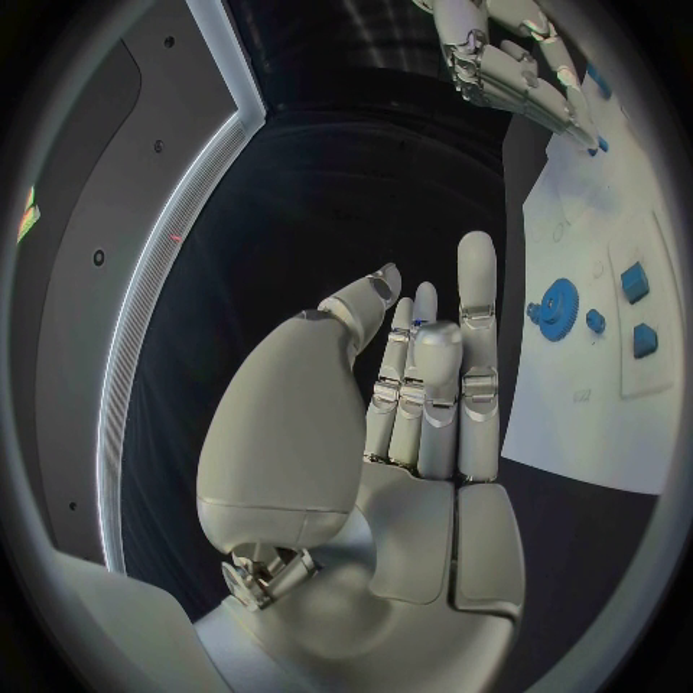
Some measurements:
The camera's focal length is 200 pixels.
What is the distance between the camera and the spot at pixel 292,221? approx. 0.726 metres
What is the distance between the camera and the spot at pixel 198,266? approx. 0.809 metres
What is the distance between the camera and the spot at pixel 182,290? approx. 0.802 metres
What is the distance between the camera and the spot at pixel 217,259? approx. 0.781 metres
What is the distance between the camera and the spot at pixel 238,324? approx. 0.675 metres
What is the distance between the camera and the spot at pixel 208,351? approx. 0.682 metres
